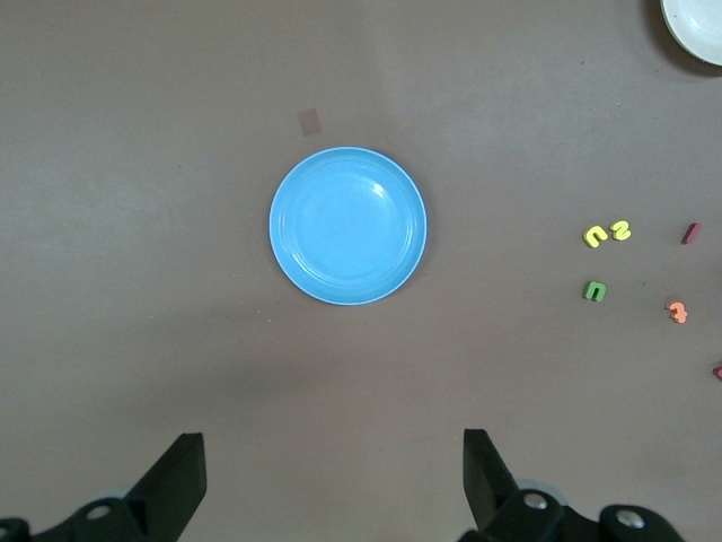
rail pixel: rail not found
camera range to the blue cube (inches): blue cube not found
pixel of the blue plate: [348, 226]
